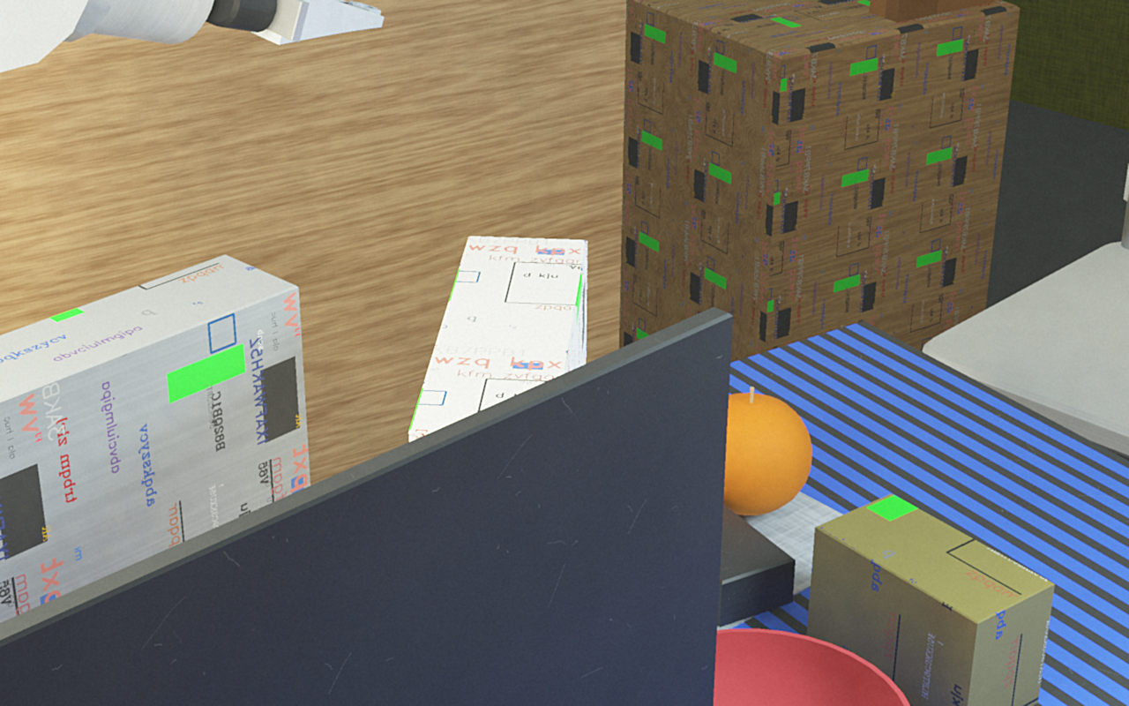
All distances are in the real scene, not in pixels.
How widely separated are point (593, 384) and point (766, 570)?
1.991 feet

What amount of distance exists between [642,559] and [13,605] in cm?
31.8

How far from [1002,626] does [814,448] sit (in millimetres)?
329

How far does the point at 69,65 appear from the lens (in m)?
1.426

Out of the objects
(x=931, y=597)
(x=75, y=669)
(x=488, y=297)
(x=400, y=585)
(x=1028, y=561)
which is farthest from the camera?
(x=1028, y=561)

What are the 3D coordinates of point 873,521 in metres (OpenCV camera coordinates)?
(0.176, 0.096, 1.087)

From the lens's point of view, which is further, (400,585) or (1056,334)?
(1056,334)

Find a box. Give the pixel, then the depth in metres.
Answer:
[930,607], 1.023 metres

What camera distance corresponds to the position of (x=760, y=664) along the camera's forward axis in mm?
1032

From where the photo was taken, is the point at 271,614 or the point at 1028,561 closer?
the point at 271,614

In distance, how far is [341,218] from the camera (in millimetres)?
1614

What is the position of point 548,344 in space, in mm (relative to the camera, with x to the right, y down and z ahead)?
(-7, -3, 769)

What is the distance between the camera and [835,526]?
108.2 centimetres

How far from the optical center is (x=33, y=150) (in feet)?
4.707

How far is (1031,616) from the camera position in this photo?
102.9 centimetres

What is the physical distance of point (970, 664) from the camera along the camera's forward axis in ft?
3.314

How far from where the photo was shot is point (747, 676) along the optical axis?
1033 millimetres

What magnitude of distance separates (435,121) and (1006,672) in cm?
78.5
